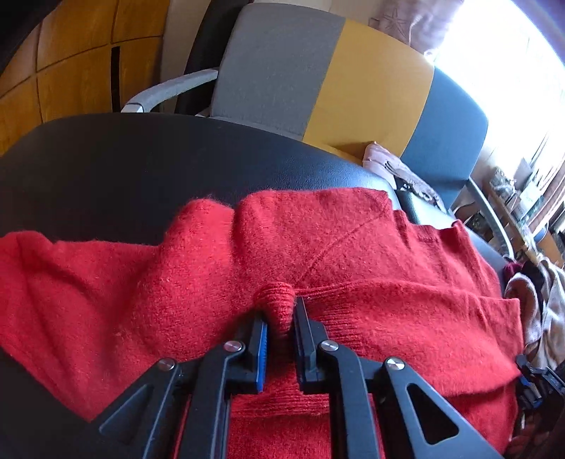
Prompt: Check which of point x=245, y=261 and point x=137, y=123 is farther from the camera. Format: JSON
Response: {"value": "point x=137, y=123"}

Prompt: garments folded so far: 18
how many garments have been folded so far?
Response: 18 garments

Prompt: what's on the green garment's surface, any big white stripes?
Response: the garment is actually red, and no white stripes show on it.

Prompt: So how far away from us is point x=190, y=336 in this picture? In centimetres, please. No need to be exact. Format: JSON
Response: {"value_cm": 11}

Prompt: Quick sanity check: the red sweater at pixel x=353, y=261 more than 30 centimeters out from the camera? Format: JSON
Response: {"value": false}

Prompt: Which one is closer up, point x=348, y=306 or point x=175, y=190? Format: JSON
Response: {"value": "point x=348, y=306"}

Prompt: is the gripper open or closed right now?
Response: it's mostly closed, pinching a fold of fabric between its fingers.

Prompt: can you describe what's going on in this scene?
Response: a red knit garment is spread over a black surface, and a dark two-fingered gripper is holding a fold of it. behind it there's a chair with a grey, yellow and blue back, next to a bright window. some clutter and part of another dark mechanical device show on the right side.

